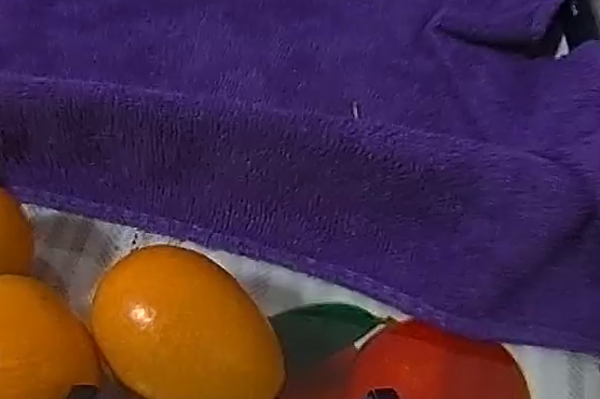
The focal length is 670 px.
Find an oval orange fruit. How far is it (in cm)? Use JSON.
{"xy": [188, 333], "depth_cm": 12.6}
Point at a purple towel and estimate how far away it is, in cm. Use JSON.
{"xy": [220, 21], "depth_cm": 21.6}
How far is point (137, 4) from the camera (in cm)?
22.4
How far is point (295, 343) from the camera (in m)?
0.148
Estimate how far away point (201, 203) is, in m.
0.158
